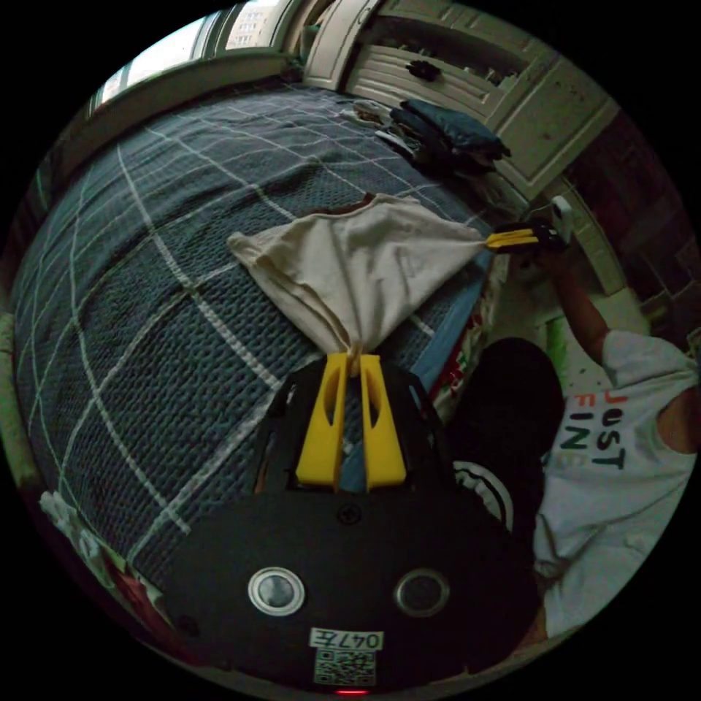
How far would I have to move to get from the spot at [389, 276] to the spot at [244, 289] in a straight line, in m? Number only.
0.210
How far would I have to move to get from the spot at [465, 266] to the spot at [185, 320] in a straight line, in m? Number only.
0.522
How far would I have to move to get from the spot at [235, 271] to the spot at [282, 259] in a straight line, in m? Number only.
0.067
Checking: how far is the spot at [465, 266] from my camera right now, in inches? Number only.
15.7
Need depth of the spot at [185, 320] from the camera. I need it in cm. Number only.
19.5
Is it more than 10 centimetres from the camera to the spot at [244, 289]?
Yep
